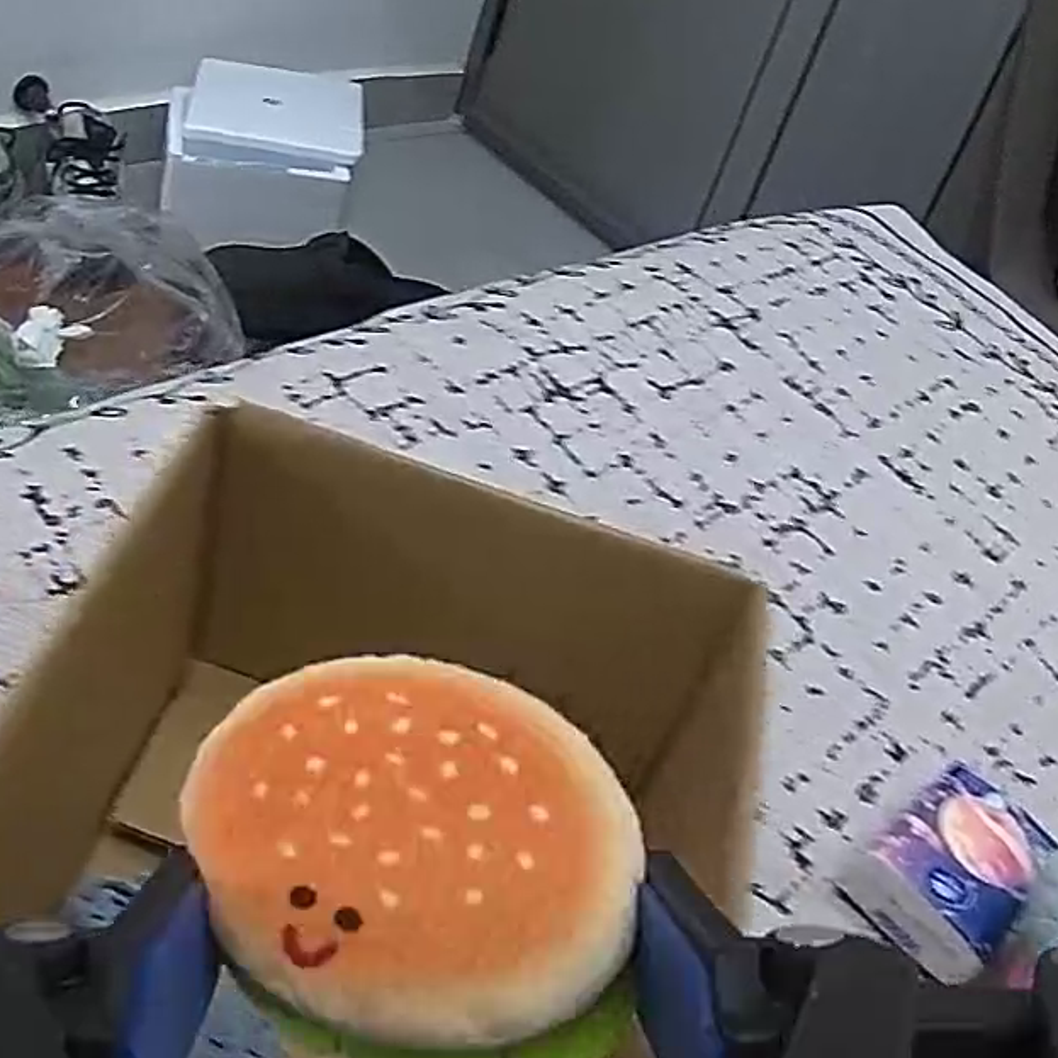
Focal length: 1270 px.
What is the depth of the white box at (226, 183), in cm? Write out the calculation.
Physical size ≈ 19.0 cm
Edges: (166, 155), (329, 232)
Size in the image = sqrt((329 - 166)^2 + (232 - 155)^2) = 180 px
Distance from the camera = focal length * physical size / size in the image = 1270 * 19.0 / 180 = 134.1 cm
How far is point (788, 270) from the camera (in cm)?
61.6
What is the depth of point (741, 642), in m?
0.309
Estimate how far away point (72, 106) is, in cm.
127.7
